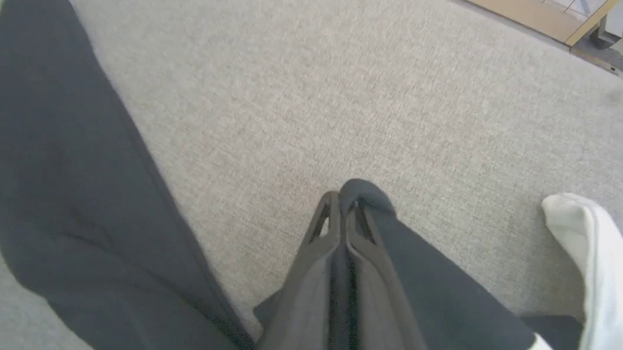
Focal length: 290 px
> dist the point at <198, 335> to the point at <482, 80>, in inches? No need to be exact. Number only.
8
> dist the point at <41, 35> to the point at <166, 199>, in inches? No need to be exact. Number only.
6
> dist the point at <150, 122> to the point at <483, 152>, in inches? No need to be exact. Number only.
8
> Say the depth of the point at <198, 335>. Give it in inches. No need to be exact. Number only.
5
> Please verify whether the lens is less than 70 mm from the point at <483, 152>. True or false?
false
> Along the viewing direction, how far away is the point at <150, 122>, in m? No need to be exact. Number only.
0.18
